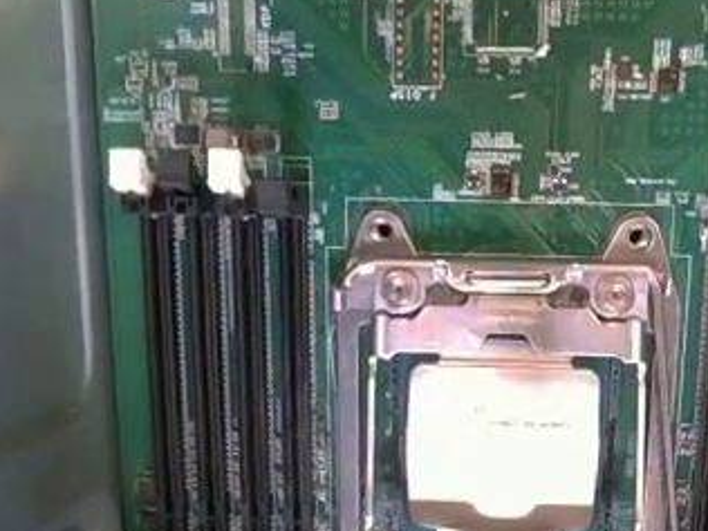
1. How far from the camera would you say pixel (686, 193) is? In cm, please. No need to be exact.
18 cm
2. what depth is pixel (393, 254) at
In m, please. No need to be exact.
0.20 m
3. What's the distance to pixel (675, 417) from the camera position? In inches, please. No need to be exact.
7 in
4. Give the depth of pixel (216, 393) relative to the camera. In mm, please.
202 mm
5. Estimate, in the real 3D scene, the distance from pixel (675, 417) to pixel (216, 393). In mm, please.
103 mm
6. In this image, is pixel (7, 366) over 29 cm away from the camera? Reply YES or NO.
NO
